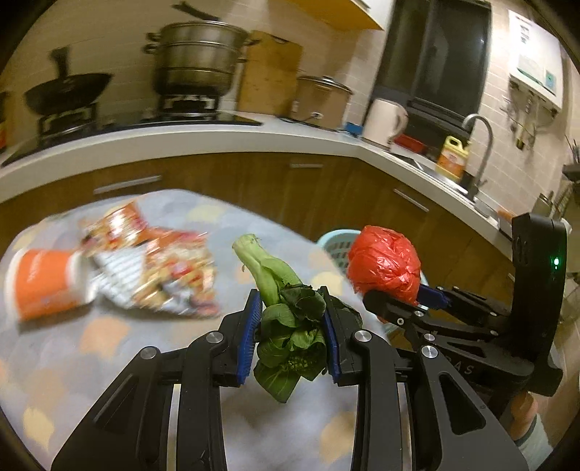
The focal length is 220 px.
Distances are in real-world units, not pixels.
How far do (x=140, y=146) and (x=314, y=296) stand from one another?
1.346ft

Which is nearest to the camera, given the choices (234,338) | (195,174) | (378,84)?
(234,338)

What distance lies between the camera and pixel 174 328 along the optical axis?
180 millimetres

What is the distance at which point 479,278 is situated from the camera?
52.3 centimetres

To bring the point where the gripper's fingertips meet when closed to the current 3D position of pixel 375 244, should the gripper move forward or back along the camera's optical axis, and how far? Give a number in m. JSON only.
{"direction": "forward", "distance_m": 0.039}

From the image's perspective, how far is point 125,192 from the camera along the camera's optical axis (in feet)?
1.14

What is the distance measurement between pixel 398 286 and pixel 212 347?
5.28 inches

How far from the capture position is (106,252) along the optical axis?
6.95 inches

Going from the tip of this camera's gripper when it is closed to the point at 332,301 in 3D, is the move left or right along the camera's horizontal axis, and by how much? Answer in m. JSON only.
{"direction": "right", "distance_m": 0.021}

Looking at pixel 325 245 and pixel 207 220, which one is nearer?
pixel 207 220

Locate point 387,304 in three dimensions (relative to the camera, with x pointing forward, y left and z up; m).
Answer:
(0.147, -0.072, -0.047)

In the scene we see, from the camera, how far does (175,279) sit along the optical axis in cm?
20.1

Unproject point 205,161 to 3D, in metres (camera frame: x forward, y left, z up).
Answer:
(0.441, 0.184, 0.174)

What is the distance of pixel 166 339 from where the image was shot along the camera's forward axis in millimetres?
168

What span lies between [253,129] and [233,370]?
0.53 metres

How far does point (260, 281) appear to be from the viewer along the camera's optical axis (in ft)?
0.40

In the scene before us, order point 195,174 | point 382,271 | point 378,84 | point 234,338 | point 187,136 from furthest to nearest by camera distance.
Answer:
point 378,84 > point 195,174 > point 187,136 > point 382,271 > point 234,338

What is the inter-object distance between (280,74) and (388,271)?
3.801 feet

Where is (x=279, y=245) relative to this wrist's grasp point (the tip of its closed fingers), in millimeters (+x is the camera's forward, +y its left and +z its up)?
(190, 14, 29)

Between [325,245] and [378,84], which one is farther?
[378,84]

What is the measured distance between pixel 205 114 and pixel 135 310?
58.9 cm

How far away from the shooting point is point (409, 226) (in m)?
0.70

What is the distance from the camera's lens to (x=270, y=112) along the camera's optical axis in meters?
1.02

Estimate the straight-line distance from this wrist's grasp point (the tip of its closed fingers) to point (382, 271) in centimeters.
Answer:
7.3

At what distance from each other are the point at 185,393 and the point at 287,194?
26.20 inches

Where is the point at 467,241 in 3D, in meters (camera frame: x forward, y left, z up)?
(0.541, -0.564, -0.001)

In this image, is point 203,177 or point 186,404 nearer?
point 186,404
